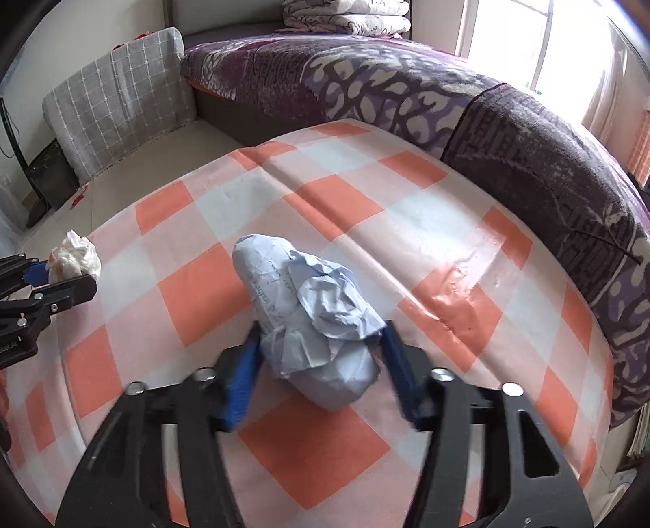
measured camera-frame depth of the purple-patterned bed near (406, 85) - 0.252 metres
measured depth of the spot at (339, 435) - 0.104 metres
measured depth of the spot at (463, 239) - 0.171 metres
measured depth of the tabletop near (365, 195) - 0.191 metres
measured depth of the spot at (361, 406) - 0.113 metres
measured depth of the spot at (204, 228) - 0.175 metres
